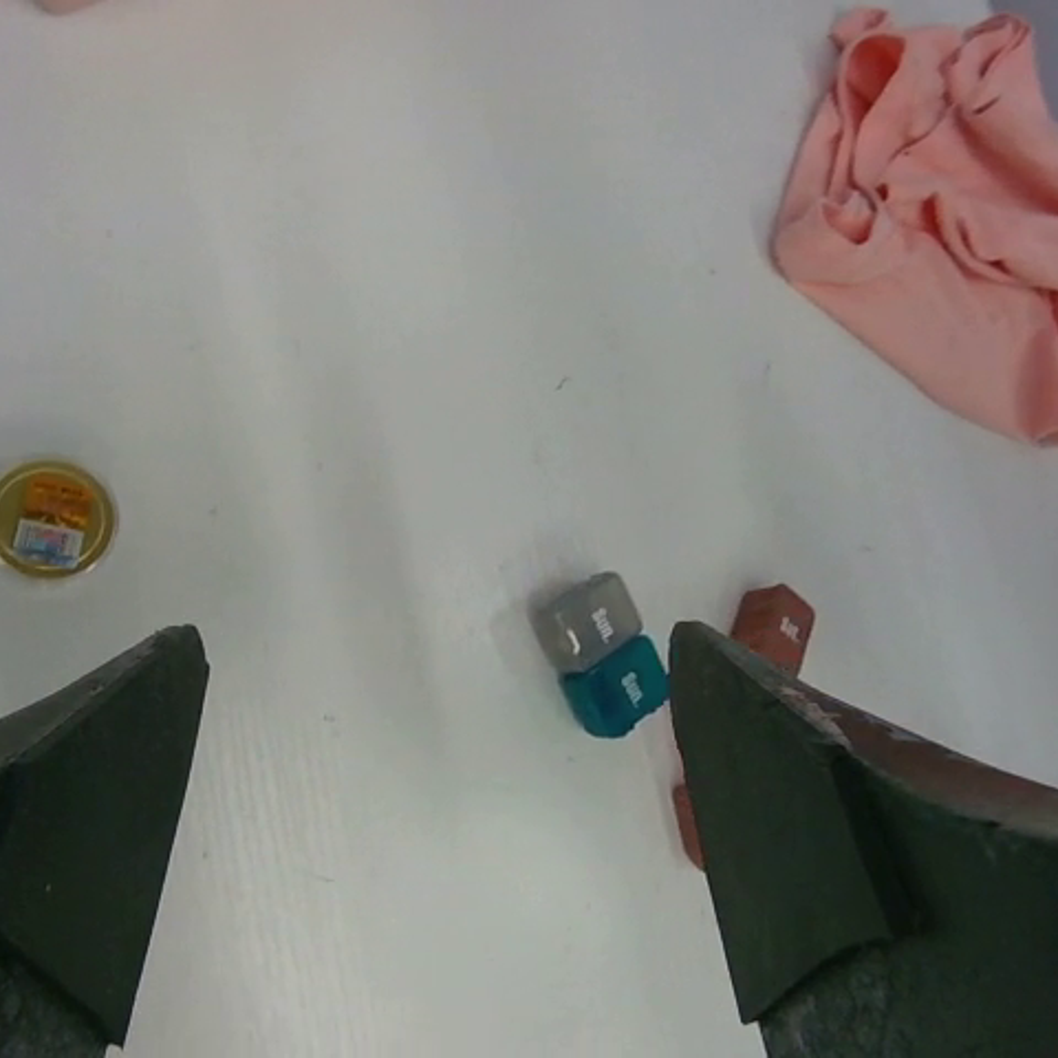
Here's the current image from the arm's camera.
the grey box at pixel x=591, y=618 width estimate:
4.0 cm.
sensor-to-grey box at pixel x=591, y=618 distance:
33.4 cm.
